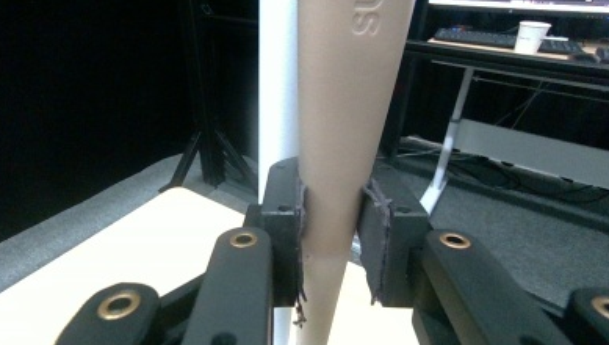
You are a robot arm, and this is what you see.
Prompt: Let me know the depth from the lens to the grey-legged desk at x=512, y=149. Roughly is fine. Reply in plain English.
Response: 5 ft, roughly.

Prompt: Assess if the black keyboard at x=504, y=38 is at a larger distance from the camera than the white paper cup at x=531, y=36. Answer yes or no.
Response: yes

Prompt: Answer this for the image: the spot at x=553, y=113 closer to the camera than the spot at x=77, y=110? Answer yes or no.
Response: no

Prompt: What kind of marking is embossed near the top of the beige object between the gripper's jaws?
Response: Letters

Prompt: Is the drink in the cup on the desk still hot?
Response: I can't tell from the photo whether there is a drink in the cup or how hot it is.

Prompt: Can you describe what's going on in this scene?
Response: A black gripper is holding a smooth beige object upright over a pale tabletop, with a white vertical object just behind it. In the background there is a desk with a keyboard and a white cup on it, standing on a grey carpet. Dark curtain-like material and black metal supports fill the rest of the view.

